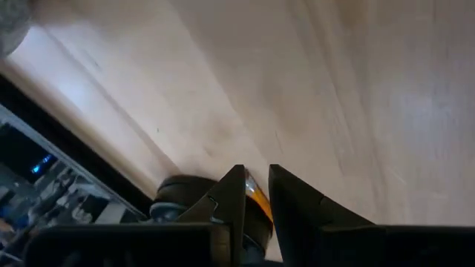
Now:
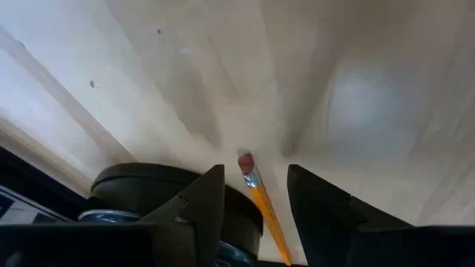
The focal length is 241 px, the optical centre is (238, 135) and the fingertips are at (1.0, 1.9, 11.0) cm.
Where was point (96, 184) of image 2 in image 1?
[160, 188]
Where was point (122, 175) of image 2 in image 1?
[174, 182]
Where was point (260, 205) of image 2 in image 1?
[264, 209]
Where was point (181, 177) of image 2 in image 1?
[208, 184]
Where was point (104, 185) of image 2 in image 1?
[164, 189]
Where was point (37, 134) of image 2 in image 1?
[128, 155]
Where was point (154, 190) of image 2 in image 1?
[192, 192]
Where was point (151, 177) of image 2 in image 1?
[191, 184]
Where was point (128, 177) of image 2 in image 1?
[178, 184]
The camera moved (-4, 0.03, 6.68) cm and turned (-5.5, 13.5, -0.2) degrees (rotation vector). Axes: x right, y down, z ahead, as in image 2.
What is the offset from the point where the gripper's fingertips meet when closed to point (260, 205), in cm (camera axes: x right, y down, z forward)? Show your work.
In image 1: (264, 209)
Lens distortion: small
Corrected for the turn = (264, 209) rotated by (5.5, -13.5, 0.2) degrees = (207, 184)
Parallax in x = 207 − 260 = -53 px
Pixels from centre = 207 − 238 = -31 px
Depth = (focal length × move right − pixels from centre × move ahead) ÷ parallax = (241 × (-4) − (-31) × 6.68) ÷ (-53) = (-964 − (-207.08)) ÷ (-53) = -756.92 ÷ (-53) = 14.3 cm
Right of the camera = (x − centre x) × depth ÷ focal length = (260 − 238) × 14.3 ÷ 241 = 1.3 cm
Down from the camera = (y − centre y) × depth ÷ focal length = (205 − 135) × 14.3 ÷ 241 = 4.2 cm
Offset = (right, down, depth) − fingertips = (1.3, 4.2, 14.3) − (1.0, 1.9, 11.0) = (0.3, 2.3, 3.3) cm
Would closing now pinch that exact spot? no
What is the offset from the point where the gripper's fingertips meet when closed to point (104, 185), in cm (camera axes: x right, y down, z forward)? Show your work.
In image 1: (164, 189)
Lens distortion: small, but the parallax is too slight for a reliable depth
Depth ≈ 13.8 cm
Right of the camera = (x − centre x) × depth ÷ focal length = (104 − 238) × 13.8 ÷ 241 = -7.7 cm
Down from the camera = (y − centre y) × depth ÷ focal length = (185 − 135) × 13.8 ÷ 241 = 2.9 cm
Offset = (right, down, depth) − fingertips = (-7.7, 2.9, 13.8) − (1.0, 1.9, 11.0) = (-8.7, 1.0, 2.8) cm
Would closing now pinch that exact spot? no
